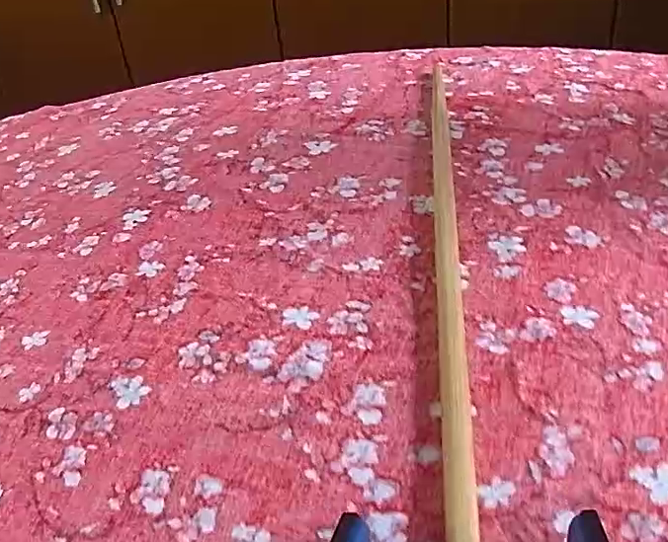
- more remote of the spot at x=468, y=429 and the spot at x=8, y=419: The spot at x=8, y=419.
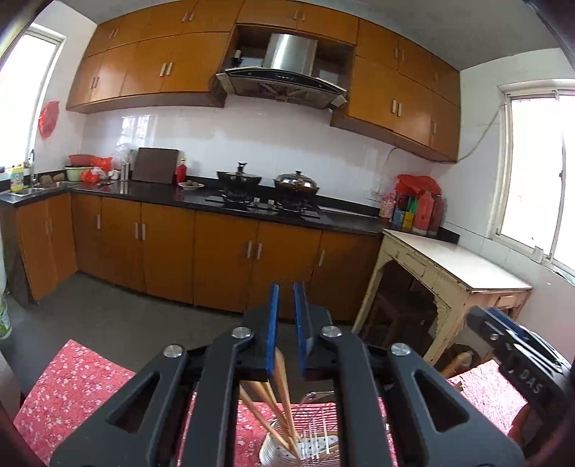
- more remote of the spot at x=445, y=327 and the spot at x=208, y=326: The spot at x=208, y=326.
